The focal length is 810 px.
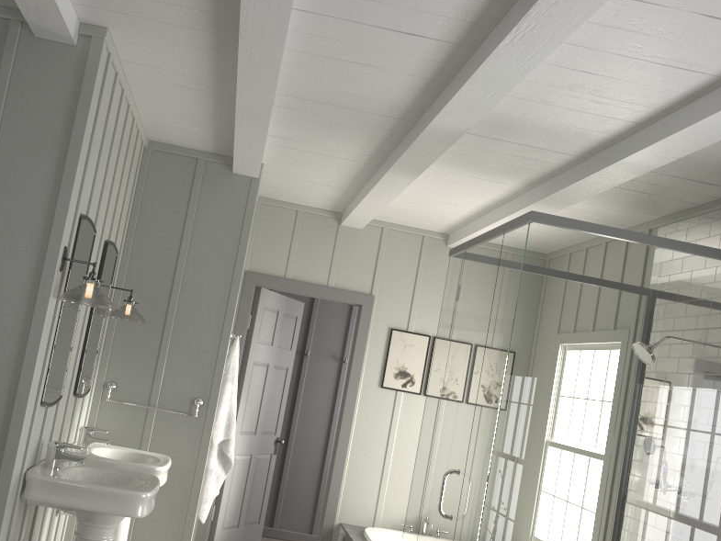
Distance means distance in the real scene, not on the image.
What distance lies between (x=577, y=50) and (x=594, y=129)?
2.63 feet

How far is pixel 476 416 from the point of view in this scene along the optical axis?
3.64m

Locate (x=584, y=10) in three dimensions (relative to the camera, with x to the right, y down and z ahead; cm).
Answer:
(64, -74, 241)

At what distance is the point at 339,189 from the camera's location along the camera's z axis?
18.2 ft

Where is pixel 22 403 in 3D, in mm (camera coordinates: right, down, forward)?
(-1351, 532, 3133)

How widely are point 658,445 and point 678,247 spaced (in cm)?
83

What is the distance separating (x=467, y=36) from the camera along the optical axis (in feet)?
9.55

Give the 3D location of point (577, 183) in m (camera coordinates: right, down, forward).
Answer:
(1.06, -0.43, 4.13)

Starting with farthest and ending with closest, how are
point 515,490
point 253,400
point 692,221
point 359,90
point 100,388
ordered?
point 253,400, point 100,388, point 692,221, point 359,90, point 515,490

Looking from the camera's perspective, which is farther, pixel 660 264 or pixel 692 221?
pixel 692 221

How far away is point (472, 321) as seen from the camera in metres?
3.98

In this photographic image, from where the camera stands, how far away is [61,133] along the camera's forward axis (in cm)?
328

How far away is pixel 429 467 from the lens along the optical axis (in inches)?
165

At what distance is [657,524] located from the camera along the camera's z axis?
3.43 m

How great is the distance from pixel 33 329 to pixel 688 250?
2742 millimetres

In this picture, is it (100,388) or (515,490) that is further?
(100,388)

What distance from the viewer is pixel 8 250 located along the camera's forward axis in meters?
3.20

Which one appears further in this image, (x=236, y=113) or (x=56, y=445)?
(x=236, y=113)

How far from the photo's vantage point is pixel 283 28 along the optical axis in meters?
2.85

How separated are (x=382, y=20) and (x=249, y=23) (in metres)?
0.47

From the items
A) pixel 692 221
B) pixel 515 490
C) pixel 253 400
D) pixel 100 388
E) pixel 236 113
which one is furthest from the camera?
pixel 253 400

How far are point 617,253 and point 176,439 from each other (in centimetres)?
285

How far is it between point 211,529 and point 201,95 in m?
3.41
